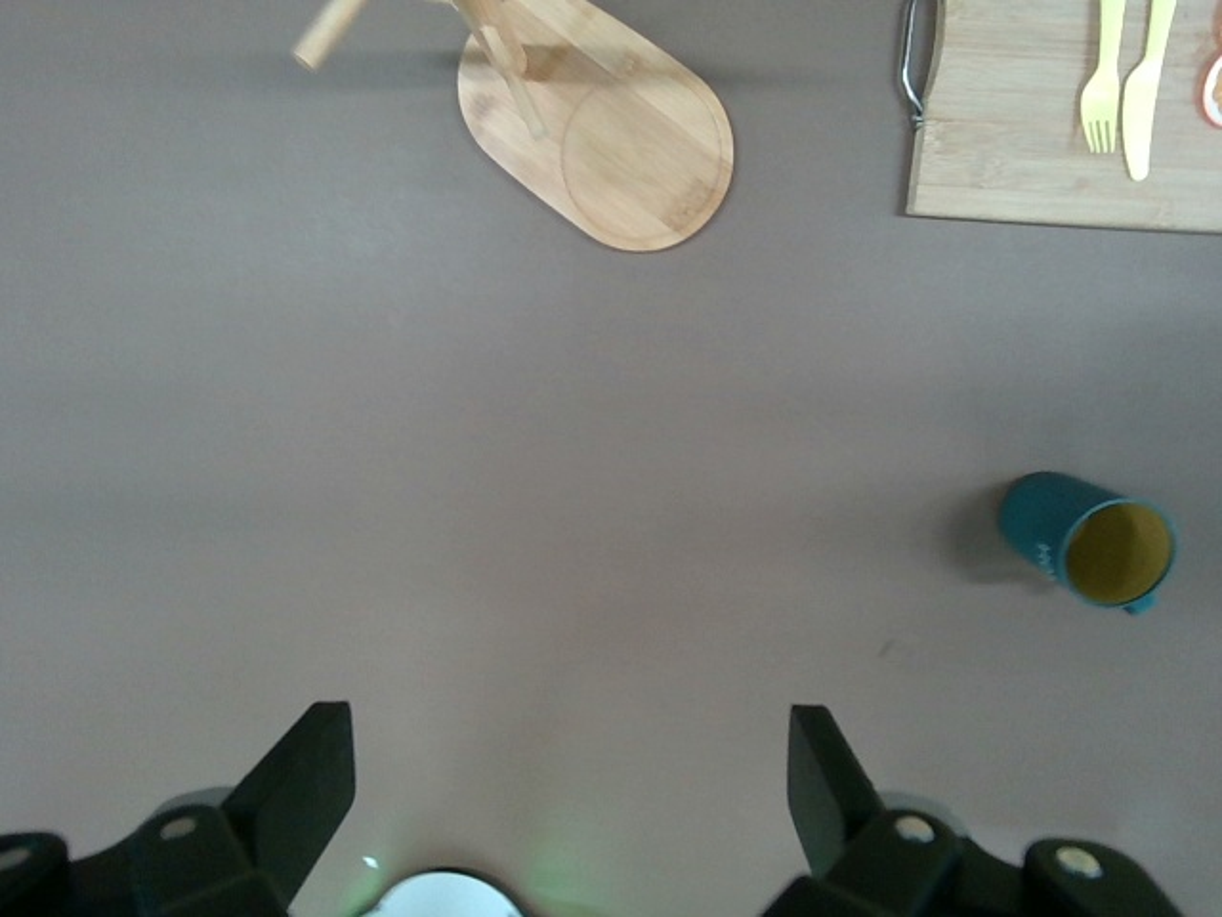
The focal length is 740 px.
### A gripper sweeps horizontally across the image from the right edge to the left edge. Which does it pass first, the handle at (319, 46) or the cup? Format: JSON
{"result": "the cup"}

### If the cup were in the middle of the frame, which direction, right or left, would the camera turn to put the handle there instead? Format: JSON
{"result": "left"}

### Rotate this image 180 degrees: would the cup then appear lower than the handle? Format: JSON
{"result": "no"}

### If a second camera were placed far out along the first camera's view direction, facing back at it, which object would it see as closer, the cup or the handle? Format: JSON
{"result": "the cup"}

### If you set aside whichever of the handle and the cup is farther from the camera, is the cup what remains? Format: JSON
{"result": "no"}

